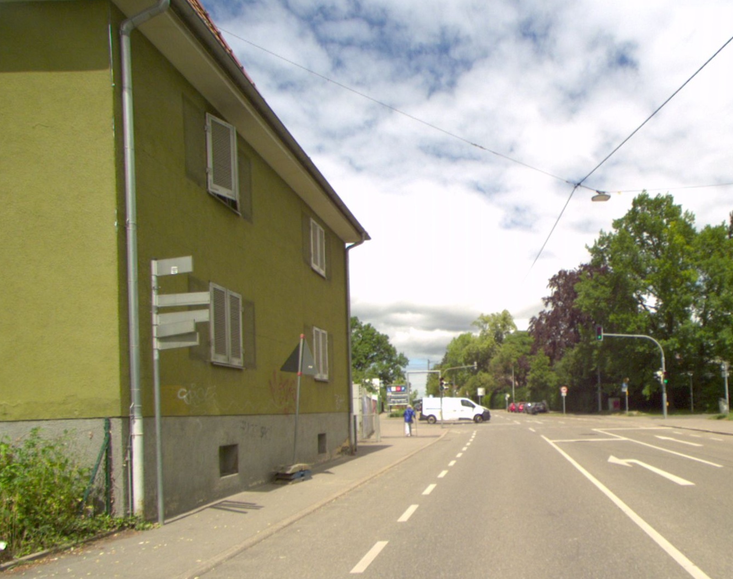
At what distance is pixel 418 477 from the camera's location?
10889mm

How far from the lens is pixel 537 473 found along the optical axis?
403 inches

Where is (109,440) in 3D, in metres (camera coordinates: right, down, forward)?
(-2.97, 1.88, 6.84)

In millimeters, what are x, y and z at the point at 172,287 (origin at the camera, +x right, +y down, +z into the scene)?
(-2595, 69, 8347)

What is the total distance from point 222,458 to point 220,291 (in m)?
2.85

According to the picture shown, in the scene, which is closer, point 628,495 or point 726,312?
point 628,495

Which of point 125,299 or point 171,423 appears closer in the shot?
point 125,299

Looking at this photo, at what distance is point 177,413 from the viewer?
7978 millimetres

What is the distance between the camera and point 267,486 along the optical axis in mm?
10127

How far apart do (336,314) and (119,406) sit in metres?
8.46

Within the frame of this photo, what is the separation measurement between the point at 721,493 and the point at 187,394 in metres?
8.60

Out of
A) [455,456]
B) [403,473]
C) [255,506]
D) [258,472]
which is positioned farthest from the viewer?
[455,456]

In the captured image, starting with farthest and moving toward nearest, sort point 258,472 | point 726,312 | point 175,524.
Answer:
point 726,312 > point 258,472 > point 175,524

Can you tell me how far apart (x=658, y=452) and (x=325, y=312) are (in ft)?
33.4

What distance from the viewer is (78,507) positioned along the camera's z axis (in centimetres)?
652

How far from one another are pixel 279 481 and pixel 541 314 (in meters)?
63.8

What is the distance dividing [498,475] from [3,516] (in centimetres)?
796

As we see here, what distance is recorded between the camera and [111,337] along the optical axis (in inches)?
281

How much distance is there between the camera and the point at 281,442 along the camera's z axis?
35.9 ft

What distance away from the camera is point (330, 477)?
38.1 feet

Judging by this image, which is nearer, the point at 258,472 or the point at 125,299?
the point at 125,299

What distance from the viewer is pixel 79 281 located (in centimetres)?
734

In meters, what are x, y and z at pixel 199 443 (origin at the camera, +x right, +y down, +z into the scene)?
(-2.46, 2.40, 8.36)
